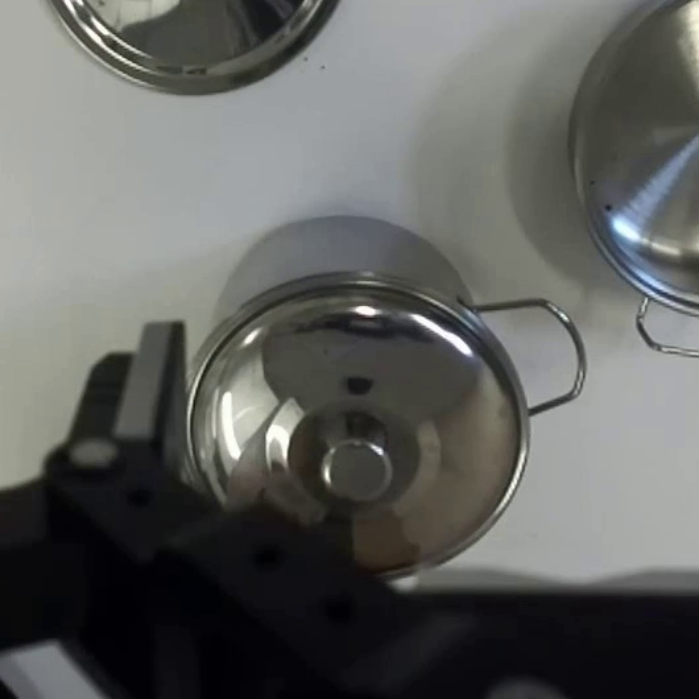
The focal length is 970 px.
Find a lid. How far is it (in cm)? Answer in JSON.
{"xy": [397, 368], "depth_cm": 26.6}
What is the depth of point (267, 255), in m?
0.317
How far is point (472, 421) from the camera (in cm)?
26.6
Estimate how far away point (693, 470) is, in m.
0.342
